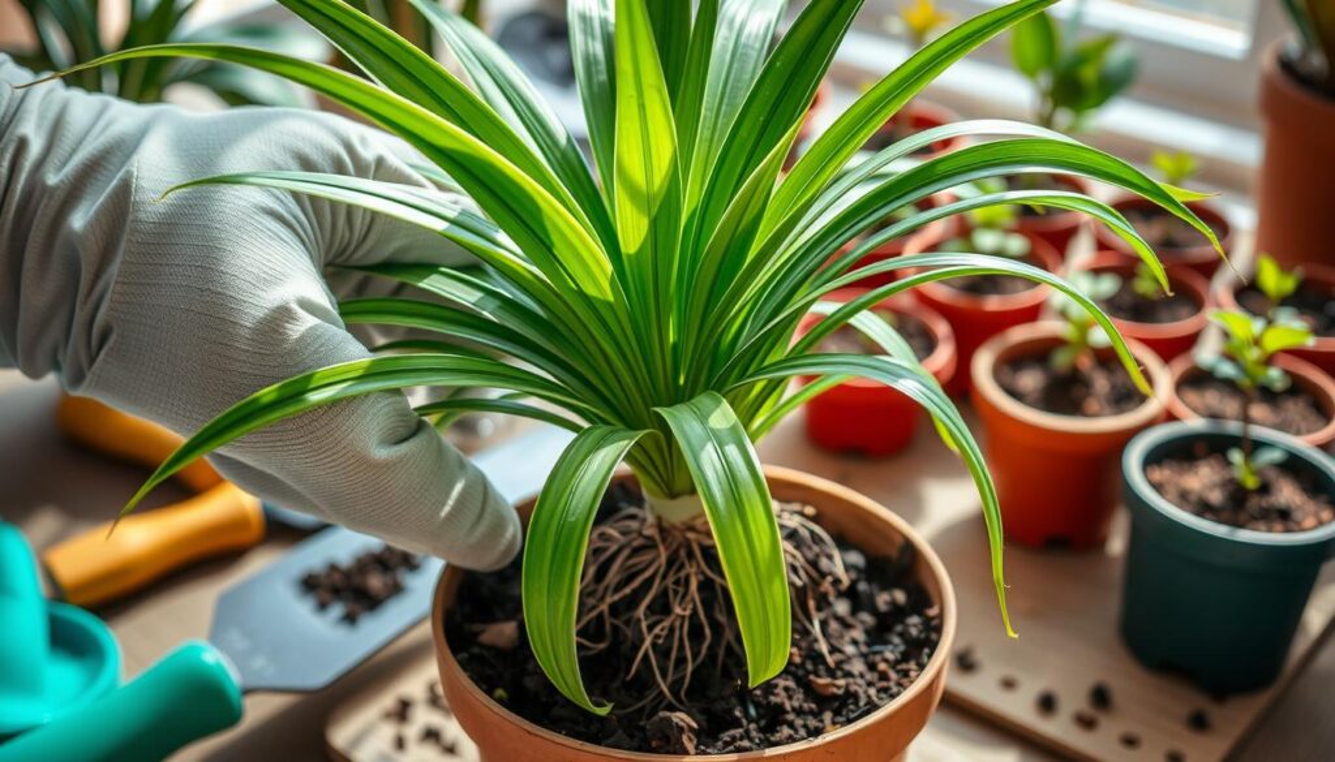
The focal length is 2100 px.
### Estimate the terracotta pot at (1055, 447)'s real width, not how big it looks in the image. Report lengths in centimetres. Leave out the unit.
7.6

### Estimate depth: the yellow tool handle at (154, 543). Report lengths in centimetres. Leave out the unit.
69.2

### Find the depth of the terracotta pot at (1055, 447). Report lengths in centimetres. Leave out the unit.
69.1

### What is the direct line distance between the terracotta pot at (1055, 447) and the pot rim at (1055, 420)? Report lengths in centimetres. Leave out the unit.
0.9

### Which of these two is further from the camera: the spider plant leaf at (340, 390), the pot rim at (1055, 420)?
pot rim

